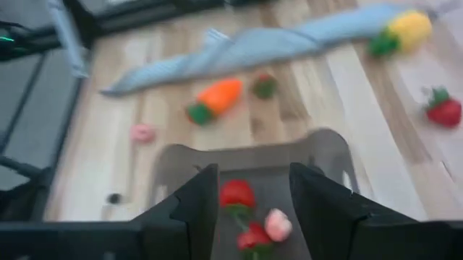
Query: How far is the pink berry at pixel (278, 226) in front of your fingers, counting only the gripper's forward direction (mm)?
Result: 98 millimetres
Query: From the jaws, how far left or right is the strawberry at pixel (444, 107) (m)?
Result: 0.233 metres right
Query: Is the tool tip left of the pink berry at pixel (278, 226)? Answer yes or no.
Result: yes
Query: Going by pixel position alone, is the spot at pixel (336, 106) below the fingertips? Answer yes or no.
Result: no
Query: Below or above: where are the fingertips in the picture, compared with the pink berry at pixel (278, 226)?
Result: above
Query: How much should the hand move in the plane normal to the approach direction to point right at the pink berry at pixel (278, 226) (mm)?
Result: 38 millimetres right / 123 millimetres down
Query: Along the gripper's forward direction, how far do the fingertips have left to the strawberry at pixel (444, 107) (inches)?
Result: 6.5 inches
